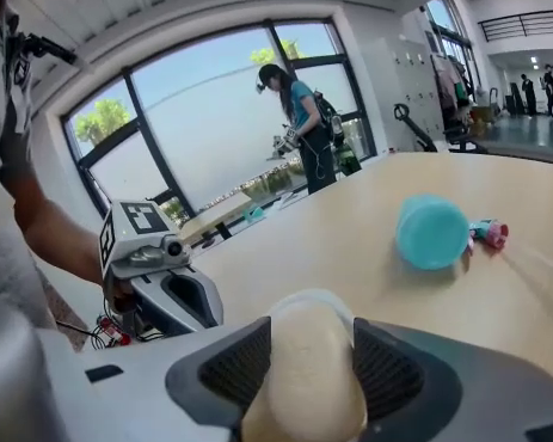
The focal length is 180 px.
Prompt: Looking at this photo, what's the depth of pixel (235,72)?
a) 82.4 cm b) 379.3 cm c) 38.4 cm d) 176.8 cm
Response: d)

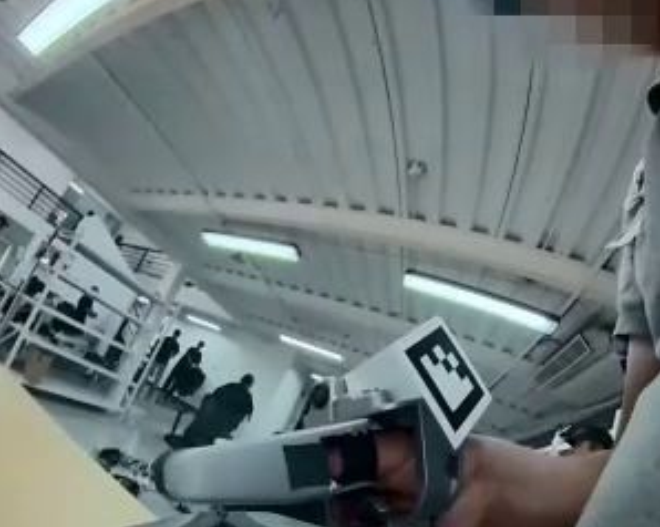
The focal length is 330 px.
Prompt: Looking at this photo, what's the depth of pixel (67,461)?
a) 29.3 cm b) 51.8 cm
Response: b)

